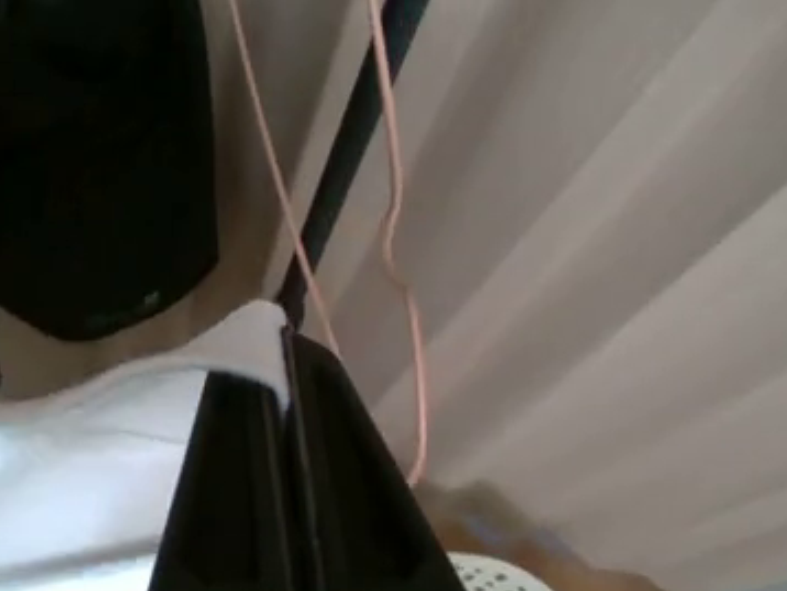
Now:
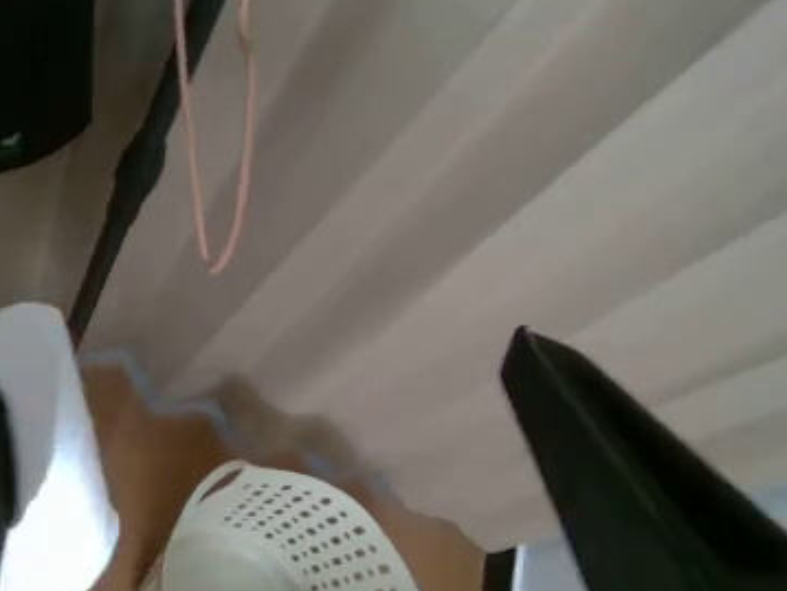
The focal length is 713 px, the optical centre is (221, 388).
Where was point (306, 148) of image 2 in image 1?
[430, 245]
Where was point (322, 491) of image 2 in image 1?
[494, 567]
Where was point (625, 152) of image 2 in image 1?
[784, 204]
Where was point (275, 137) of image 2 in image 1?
[397, 239]
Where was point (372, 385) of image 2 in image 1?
[531, 449]
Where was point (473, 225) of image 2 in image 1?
[620, 292]
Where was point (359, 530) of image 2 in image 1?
out of view
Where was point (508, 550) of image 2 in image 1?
out of view
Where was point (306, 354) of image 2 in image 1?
[456, 427]
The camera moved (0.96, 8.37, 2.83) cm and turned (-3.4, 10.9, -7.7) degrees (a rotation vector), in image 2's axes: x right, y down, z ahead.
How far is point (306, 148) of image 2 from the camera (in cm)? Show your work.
Same point in image 1: (430, 245)
Lens distortion: small
Without the rotation = (430, 245) rotated by (3.4, -10.9, 7.7) degrees = (310, 227)
Shift in y = 227 − 148 = 79 px
Pixels from centre = 227 − 388 = -161 px
Depth = (focal length × move down − pixels from centre × move ahead) / shift = (713 × 8.37 − (-161) × 2.83) / 79 = (5967.81 − (-455.63)) / 79 = 6423.44 / 79 = 81.3 cm
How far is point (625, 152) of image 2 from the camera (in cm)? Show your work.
Same point in image 1: (784, 204)
Lens distortion: too large to triangulate
Depth by eye ≈ 68.9 cm
